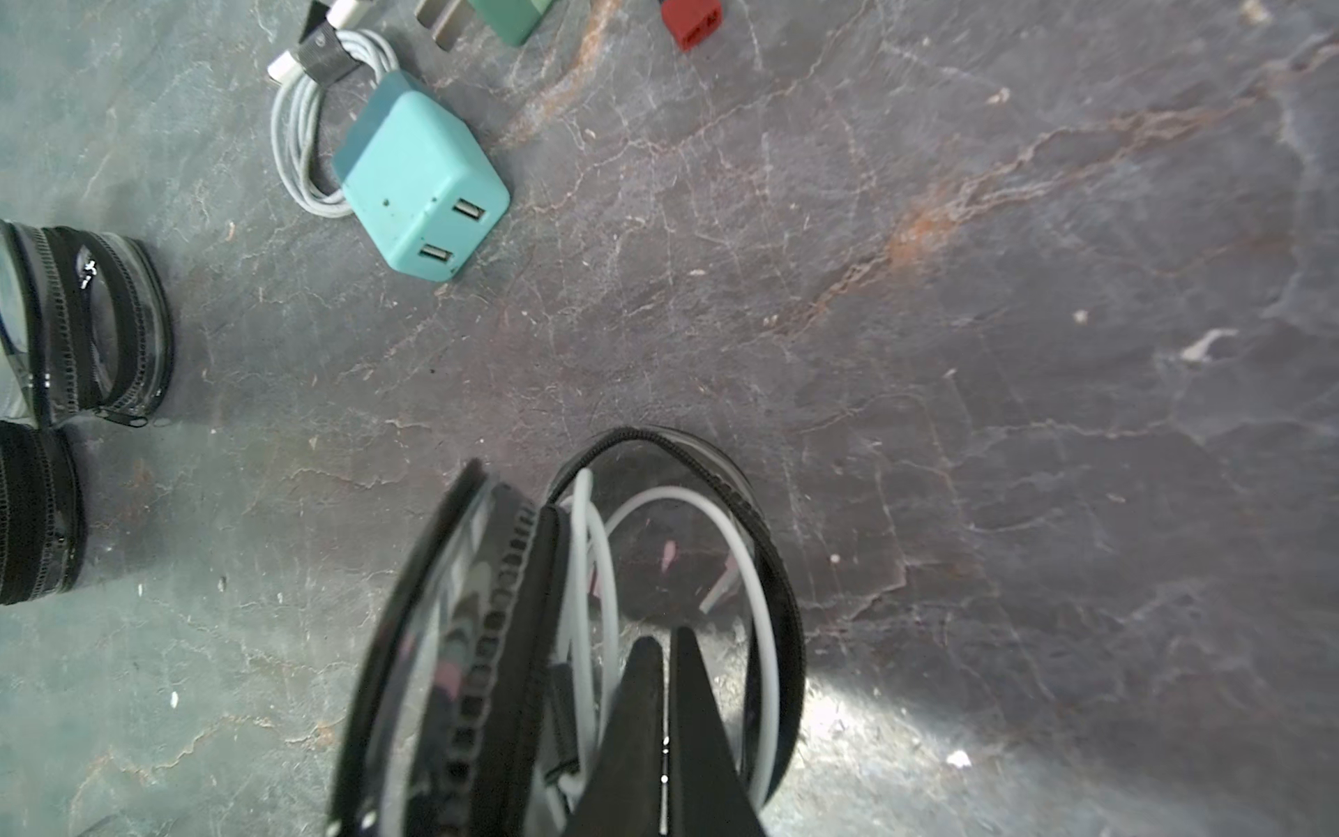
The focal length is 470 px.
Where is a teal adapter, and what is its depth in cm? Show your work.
Location: (425, 193)
Opposite edges: (369, 234), (464, 123)
Size in pixels = √((464 − 369)² + (234 − 123)²) = 146 px
Physical size ≈ 4.4 cm
Distance from the camera = focal length × physical size / size in pixels = 470 × 4.4 / 146 = 14.2 cm
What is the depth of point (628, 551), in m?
0.140
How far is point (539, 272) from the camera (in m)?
0.153
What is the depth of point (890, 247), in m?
0.113
